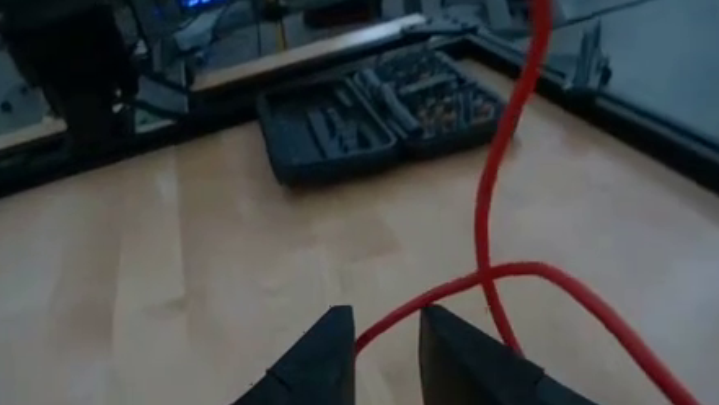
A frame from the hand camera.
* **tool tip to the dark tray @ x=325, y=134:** 32.8 cm.
